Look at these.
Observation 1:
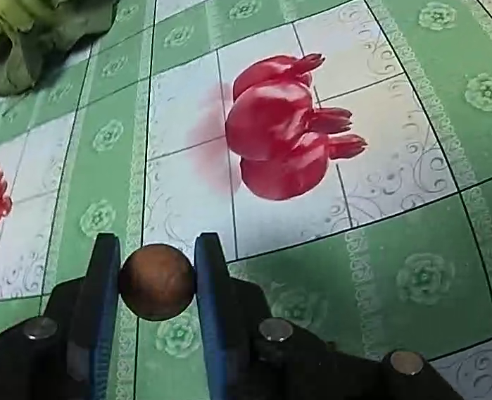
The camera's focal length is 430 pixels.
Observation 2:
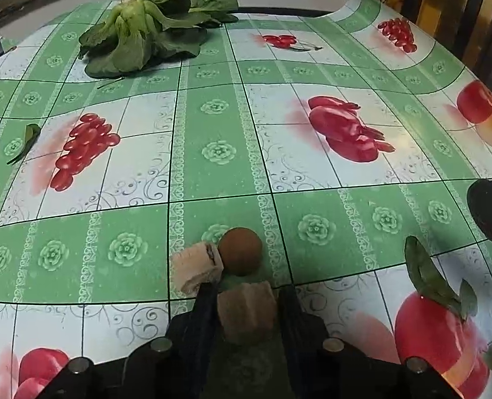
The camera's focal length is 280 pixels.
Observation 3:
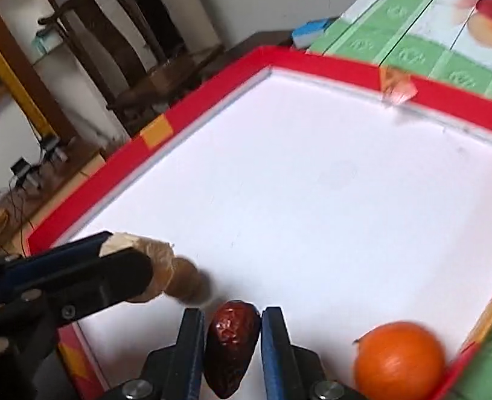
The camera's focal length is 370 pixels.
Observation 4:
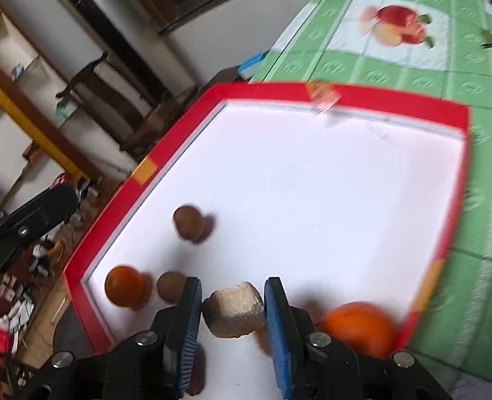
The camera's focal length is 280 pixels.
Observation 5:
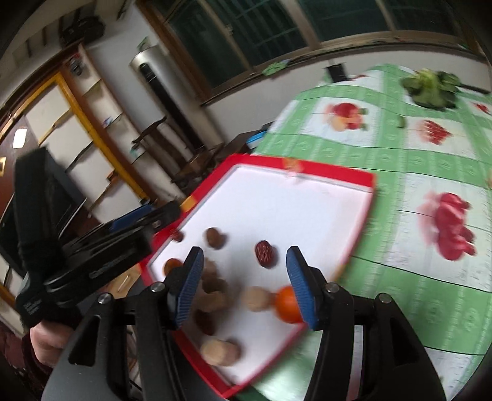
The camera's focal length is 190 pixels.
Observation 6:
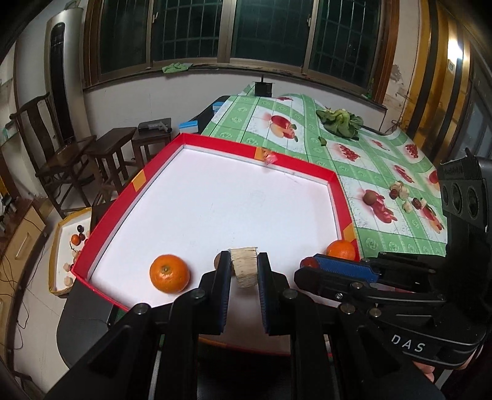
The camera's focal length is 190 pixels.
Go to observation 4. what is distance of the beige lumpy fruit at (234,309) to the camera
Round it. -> Approx. 0.11 m
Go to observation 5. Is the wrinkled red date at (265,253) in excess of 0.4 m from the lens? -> No
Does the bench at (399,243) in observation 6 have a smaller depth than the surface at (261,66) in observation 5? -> Yes
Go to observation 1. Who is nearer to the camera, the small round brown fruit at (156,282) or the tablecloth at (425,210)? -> The small round brown fruit
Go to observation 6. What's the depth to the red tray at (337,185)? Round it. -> Approx. 0.26 m
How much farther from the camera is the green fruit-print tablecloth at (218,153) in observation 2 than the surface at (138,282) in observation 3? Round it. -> 0.05 m
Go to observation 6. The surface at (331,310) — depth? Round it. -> Approx. 0.07 m
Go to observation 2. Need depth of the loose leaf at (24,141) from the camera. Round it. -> Approx. 0.20 m
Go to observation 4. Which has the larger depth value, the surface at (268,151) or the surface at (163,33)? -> The surface at (163,33)
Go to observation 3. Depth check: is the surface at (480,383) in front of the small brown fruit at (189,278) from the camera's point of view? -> Yes
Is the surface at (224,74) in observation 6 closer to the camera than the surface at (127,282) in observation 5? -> Yes
